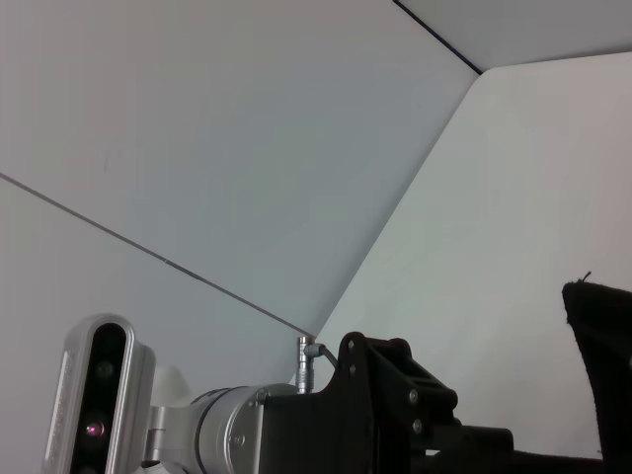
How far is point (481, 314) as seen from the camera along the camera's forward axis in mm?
529

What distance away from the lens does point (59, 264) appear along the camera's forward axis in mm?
661

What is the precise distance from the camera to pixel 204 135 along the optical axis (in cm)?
68.1

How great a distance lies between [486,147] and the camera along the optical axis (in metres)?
0.661

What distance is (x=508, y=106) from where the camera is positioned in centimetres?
66.8

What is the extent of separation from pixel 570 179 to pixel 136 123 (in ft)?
1.455

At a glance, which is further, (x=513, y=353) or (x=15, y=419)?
(x=15, y=419)

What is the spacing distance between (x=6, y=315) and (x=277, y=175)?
336mm

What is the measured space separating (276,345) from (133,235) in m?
0.227

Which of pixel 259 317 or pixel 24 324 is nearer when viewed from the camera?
pixel 24 324

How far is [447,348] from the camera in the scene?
543 mm

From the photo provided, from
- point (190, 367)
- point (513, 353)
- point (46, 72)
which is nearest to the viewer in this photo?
point (513, 353)

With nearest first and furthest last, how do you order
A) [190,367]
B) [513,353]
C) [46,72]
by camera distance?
[513,353], [46,72], [190,367]

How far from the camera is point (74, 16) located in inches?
24.09

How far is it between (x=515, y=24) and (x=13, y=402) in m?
0.685

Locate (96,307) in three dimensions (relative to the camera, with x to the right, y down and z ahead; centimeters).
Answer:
(-25.7, 7.9, 68.4)

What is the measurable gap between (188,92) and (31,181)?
0.622 ft

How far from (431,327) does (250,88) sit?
1.105 feet

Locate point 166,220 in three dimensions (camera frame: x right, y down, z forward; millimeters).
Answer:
(-180, -20, 688)

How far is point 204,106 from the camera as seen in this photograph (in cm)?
67.4

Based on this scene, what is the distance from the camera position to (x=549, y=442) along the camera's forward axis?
0.410m

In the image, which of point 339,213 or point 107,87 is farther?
point 339,213

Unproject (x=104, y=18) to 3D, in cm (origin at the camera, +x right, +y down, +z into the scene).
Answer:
(-22.5, -22.7, 62.2)
